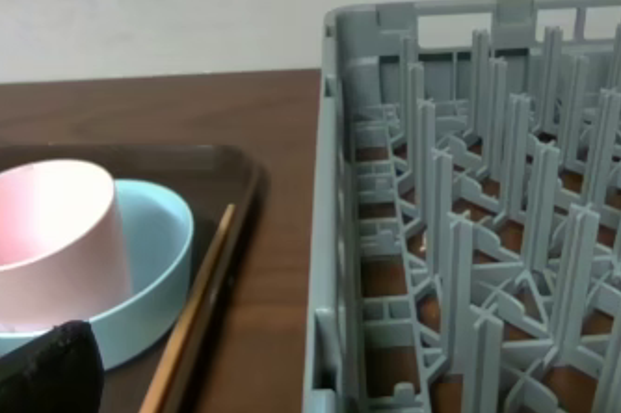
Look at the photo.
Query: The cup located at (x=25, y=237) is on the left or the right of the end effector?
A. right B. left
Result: B. left
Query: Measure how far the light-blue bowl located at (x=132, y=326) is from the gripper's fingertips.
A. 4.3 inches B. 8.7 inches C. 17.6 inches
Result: B. 8.7 inches
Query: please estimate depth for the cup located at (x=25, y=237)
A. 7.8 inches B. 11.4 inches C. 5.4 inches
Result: B. 11.4 inches
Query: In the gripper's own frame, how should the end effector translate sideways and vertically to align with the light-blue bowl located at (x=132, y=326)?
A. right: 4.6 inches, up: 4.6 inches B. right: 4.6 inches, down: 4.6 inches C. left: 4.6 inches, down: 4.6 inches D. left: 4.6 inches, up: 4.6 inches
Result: C. left: 4.6 inches, down: 4.6 inches
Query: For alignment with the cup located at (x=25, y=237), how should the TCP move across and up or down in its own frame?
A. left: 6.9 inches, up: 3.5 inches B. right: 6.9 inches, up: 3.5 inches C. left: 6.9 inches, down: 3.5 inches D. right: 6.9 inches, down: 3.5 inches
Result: C. left: 6.9 inches, down: 3.5 inches
